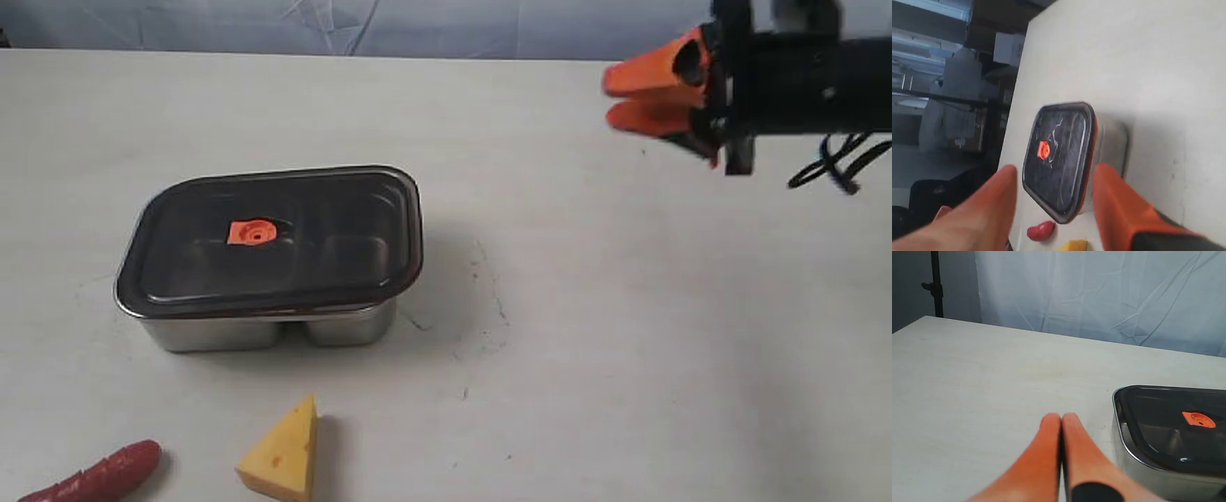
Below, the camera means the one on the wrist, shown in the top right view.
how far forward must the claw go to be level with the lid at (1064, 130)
9.4 in

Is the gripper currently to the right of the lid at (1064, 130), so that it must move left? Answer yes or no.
no

